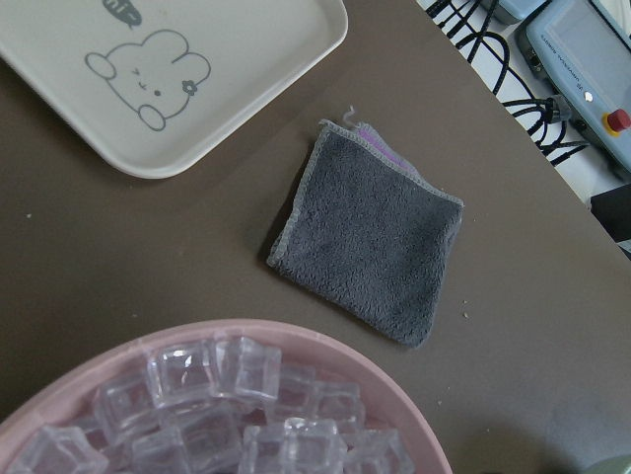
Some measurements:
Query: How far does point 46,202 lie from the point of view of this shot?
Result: I'd say 0.241 m.
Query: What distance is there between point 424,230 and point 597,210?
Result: My estimate is 0.397 m.
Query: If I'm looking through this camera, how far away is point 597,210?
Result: Somewhere near 0.599 m.
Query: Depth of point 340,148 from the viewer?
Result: Close to 0.319 m.
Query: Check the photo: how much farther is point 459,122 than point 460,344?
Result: by 0.056 m
